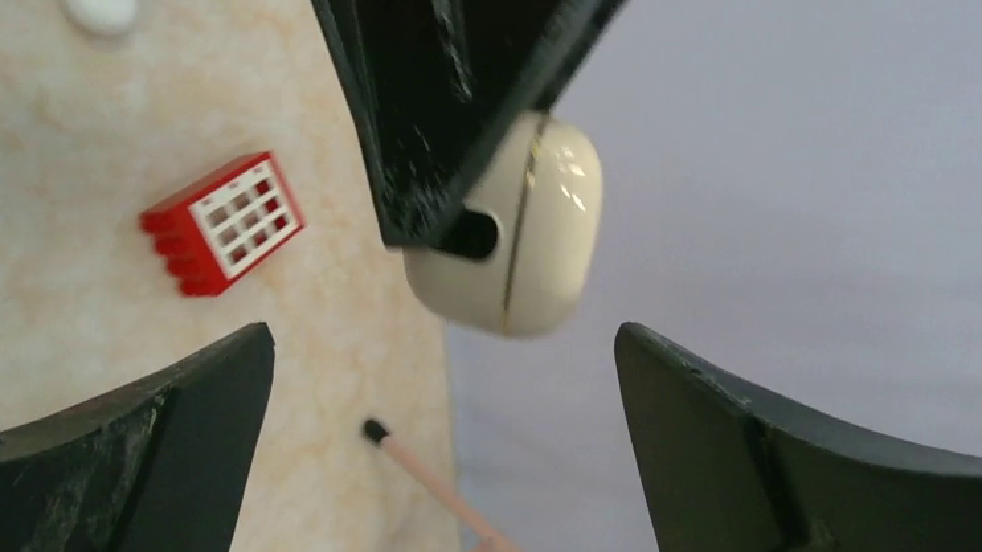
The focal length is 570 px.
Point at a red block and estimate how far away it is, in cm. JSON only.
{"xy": [230, 217], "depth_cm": 37.5}
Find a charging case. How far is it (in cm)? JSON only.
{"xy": [499, 279], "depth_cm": 12.5}
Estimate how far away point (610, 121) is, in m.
0.589
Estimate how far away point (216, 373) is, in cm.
11.2
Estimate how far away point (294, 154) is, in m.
0.472
